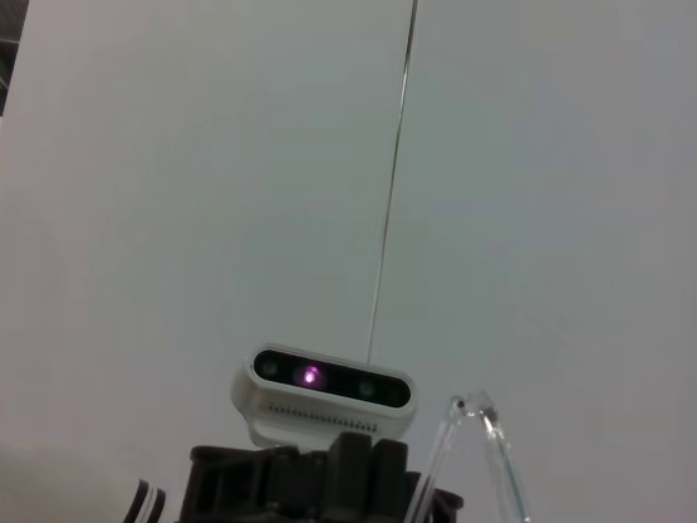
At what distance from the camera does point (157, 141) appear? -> approx. 78.1 centimetres
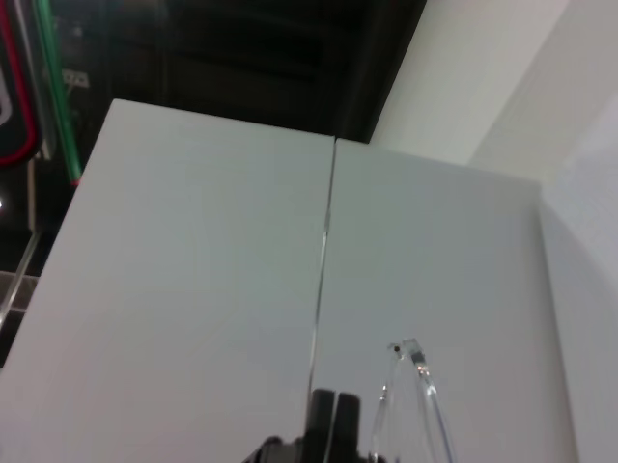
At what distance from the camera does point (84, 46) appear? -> approx. 367.3 centimetres
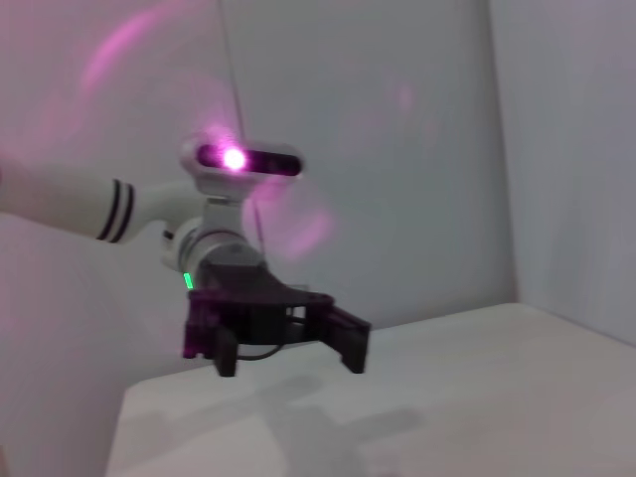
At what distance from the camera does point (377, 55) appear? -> approx. 87.5 centimetres
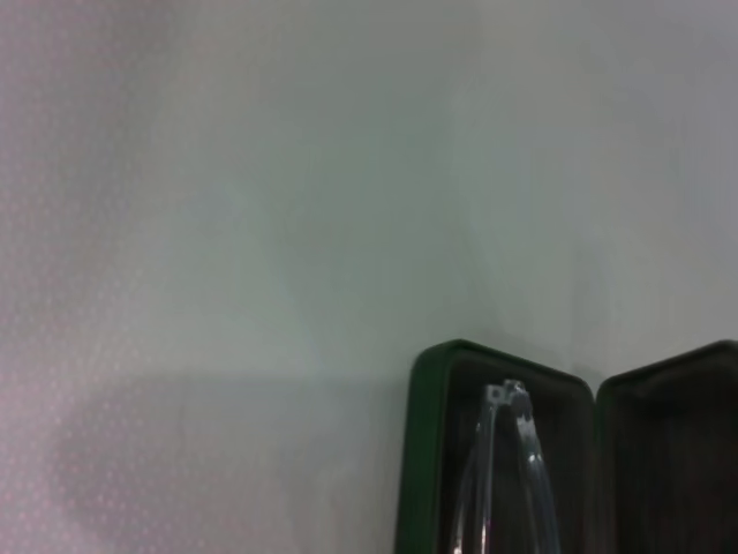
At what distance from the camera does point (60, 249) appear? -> approx. 15.5 centimetres
